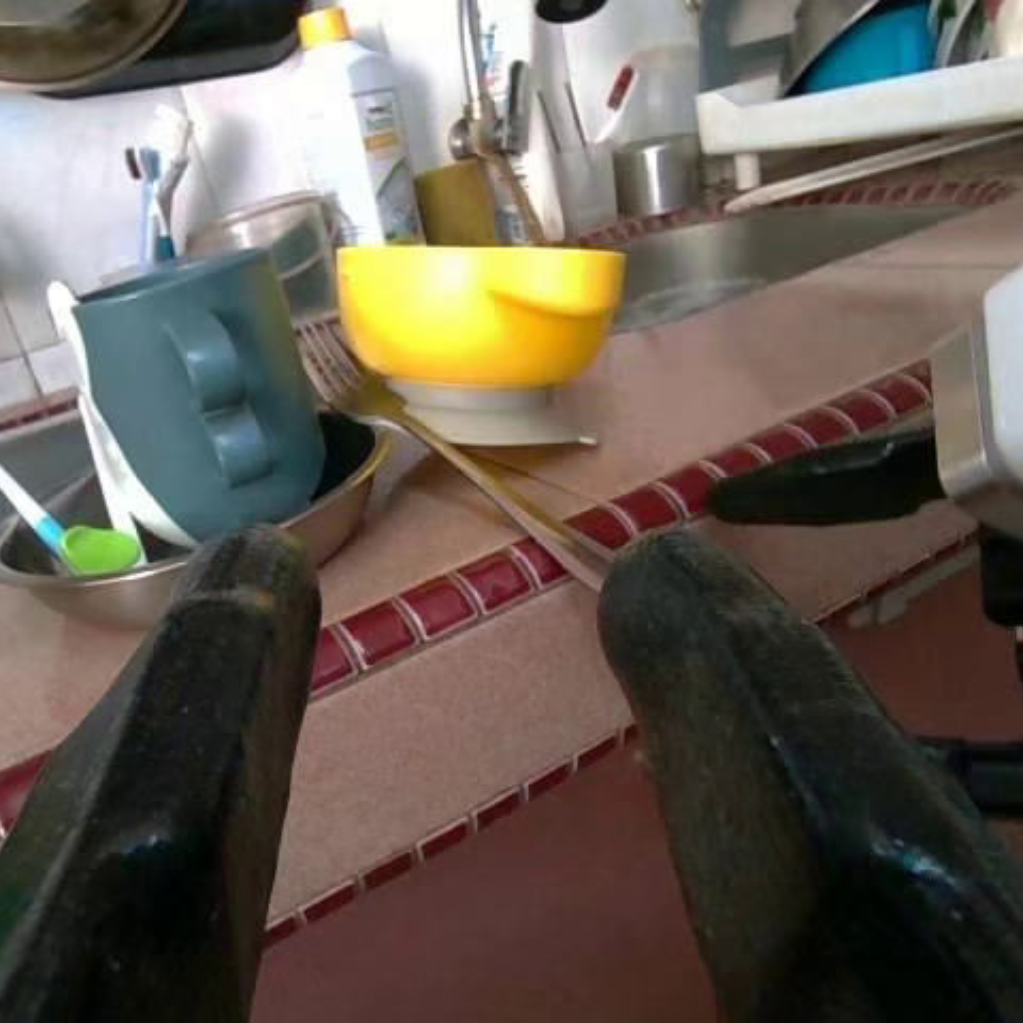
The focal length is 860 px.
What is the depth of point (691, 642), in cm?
8.1
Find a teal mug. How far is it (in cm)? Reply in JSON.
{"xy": [201, 393], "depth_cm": 24.9}
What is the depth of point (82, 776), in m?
0.06
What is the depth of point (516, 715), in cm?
26.6
